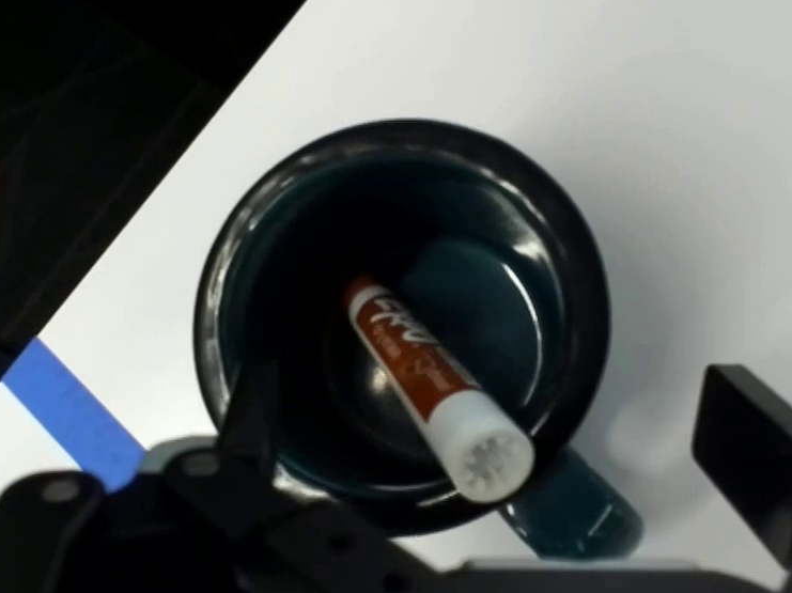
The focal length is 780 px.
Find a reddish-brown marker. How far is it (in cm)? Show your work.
Position in the image: (412, 356)
Edge pixels: (407, 412), (459, 363)
Size in the image = sqrt((459 - 407)^2 + (412 - 363)^2) = 71 px
Real size ≈ 1.8 cm
Distance = focal length * real size / size in the image = 780 * 1.8 / 71 = 19.8 cm
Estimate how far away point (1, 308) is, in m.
1.299
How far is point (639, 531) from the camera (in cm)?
19.8
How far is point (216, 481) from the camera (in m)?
0.112
